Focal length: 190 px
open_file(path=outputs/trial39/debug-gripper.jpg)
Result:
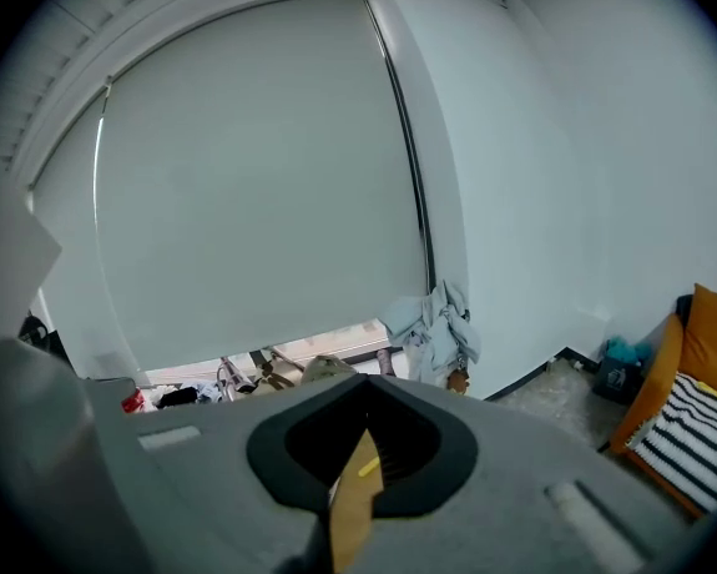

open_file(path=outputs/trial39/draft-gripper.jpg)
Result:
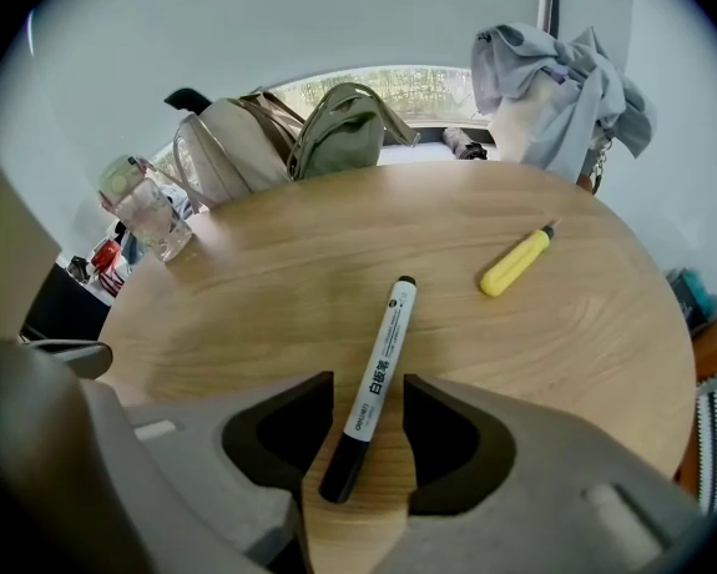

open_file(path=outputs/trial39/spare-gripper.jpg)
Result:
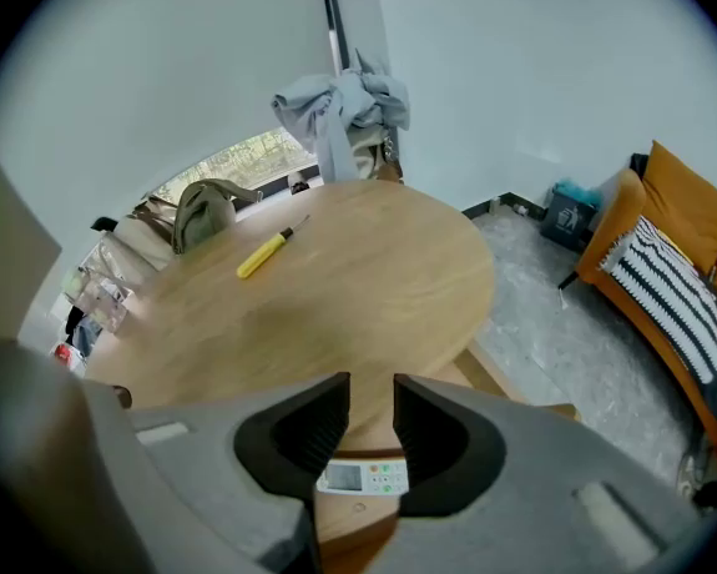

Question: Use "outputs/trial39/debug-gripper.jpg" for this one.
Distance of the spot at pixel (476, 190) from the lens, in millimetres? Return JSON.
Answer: {"value_mm": 539}

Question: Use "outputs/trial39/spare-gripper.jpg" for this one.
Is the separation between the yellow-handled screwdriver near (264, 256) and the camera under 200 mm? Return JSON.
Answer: {"value": false}

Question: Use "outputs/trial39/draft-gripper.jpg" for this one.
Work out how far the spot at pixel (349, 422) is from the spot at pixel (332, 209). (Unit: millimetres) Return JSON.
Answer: {"value_mm": 216}

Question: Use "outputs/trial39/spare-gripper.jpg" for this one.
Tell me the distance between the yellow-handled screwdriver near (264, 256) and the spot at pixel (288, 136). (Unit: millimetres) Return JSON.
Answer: {"value_mm": 776}

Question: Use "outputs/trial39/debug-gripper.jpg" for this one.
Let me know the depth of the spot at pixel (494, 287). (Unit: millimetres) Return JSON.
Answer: {"value_mm": 644}

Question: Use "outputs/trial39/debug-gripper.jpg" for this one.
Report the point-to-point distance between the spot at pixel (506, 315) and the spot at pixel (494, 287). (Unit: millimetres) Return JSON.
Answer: {"value_mm": 176}

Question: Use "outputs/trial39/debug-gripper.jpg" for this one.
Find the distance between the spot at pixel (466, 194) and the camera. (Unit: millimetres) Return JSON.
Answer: {"value_mm": 538}

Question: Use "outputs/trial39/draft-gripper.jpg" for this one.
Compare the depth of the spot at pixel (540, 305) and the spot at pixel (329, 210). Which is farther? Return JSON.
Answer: {"value": "spot at pixel (329, 210)"}

